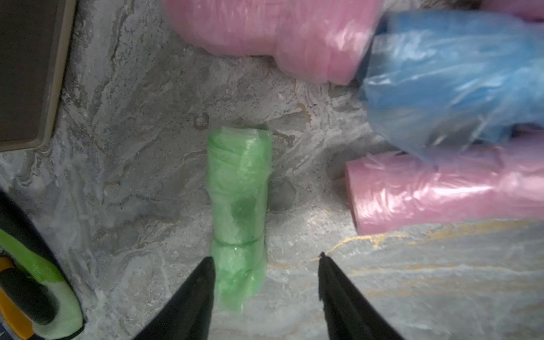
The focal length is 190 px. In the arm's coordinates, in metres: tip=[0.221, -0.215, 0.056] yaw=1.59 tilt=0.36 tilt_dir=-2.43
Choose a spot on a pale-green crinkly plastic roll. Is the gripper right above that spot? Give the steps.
Pale-green crinkly plastic roll: pixel (239, 211)
Going straight down, the gripper lands at: (283, 218)
Error right in the image: about -0.023 m
Error up in the image: about 0.017 m
Image right, in the arm's axes = (cos(yaw), sin(yaw)) = (cos(1.59), sin(1.59)) = (-0.019, 1.000)
Image up, in the arm's axes = (-sin(yaw), cos(yaw)) = (-1.000, -0.019)
Move = error right * image right + error up * image up = -0.023 * (-0.019, 1.000) + 0.017 * (-1.000, -0.019) = (-0.017, -0.023) m
New position = tip + move = (0.221, -0.215) + (-0.017, -0.023) = (0.204, -0.238) m
Length of the move = sqrt((-0.017)^2 + (-0.023)^2) = 0.029 m
Lined up (within 0.02 m)? 0.029 >= 0.02, so no
